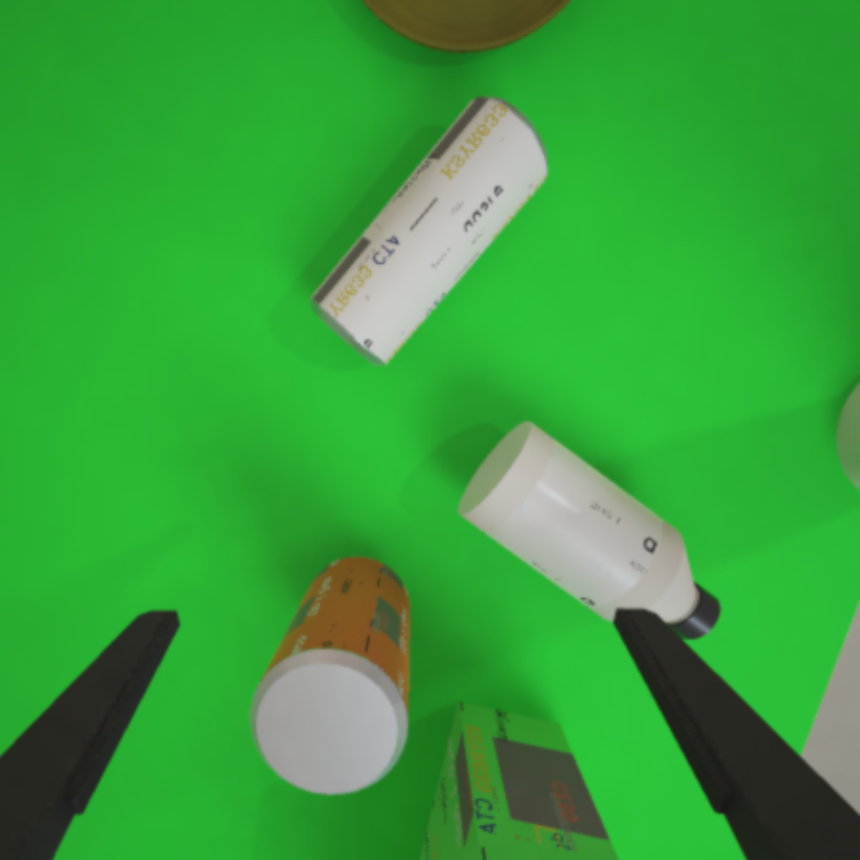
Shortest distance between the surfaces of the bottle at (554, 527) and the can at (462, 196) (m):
0.079
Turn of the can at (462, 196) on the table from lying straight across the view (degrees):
48
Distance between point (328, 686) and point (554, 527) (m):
0.129
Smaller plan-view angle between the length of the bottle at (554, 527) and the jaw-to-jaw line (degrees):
36
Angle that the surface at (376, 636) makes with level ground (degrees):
90
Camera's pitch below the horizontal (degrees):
85
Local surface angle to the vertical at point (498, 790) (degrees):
0
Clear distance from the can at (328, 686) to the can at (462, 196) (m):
0.117
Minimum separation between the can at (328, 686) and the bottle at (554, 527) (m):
0.058
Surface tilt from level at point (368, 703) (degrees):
0
